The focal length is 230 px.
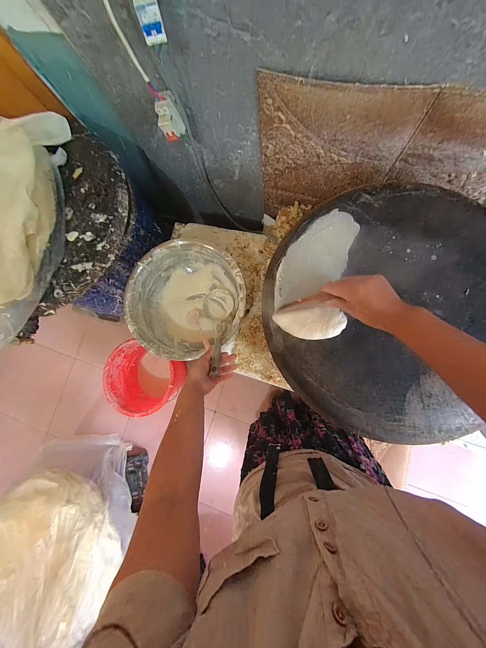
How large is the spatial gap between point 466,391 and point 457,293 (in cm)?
24.7

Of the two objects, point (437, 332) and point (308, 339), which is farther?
point (308, 339)

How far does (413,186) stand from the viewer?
495 millimetres

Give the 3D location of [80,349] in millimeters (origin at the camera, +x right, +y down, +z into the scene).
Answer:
(-1126, 175, 1559)

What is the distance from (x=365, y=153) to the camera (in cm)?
54.2

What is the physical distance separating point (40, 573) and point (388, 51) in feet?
5.33

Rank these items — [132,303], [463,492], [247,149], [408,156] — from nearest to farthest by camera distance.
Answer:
[408,156], [247,149], [132,303], [463,492]

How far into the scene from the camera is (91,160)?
681 millimetres

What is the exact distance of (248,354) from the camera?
0.79 metres

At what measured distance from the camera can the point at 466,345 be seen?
0.31 meters

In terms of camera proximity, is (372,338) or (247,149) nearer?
(372,338)

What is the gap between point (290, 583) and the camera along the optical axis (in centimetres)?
20.0

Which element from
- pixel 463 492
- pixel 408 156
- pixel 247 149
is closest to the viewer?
pixel 408 156

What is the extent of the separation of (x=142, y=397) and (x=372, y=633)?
56.87 inches

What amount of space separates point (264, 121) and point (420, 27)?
0.30 metres

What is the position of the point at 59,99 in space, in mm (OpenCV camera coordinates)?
(-575, -704, 706)

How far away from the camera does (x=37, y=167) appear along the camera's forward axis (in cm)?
60.7

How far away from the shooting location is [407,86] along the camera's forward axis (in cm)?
40.3

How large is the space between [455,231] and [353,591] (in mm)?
609

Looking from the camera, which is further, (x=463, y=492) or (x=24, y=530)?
(x=463, y=492)

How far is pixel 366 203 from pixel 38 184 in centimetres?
82.7

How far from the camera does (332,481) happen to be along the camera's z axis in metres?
0.42

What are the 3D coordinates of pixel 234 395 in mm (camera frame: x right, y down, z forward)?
(-50, 426, 1334)
